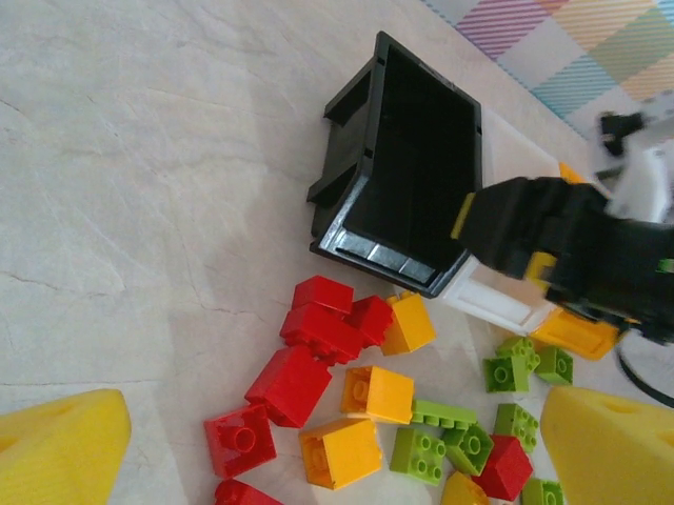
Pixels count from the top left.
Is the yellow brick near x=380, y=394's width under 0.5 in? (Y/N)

N

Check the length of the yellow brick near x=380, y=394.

roughly 1.9 in

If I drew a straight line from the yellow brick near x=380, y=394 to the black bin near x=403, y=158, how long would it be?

roughly 9.2 in

